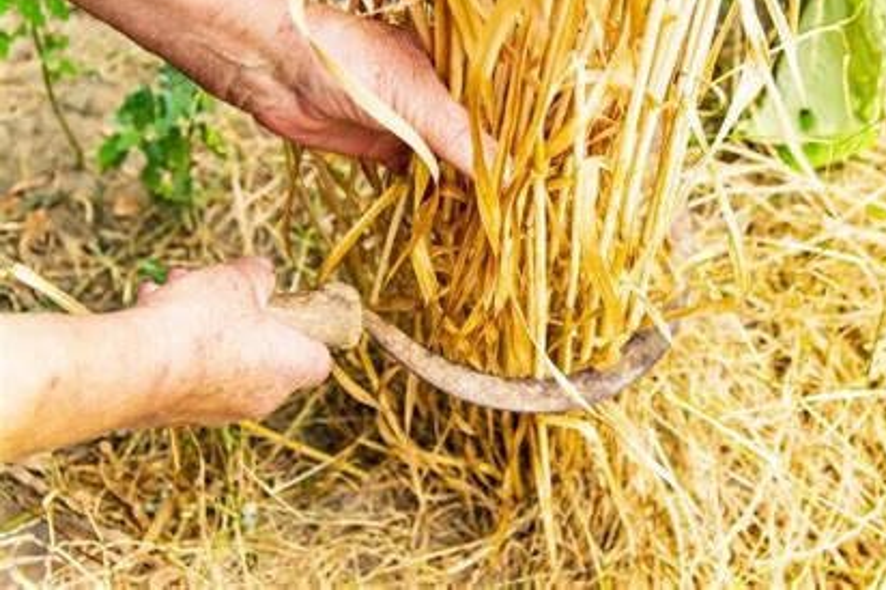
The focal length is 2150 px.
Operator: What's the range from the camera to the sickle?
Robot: Somewhere near 117.8 centimetres.
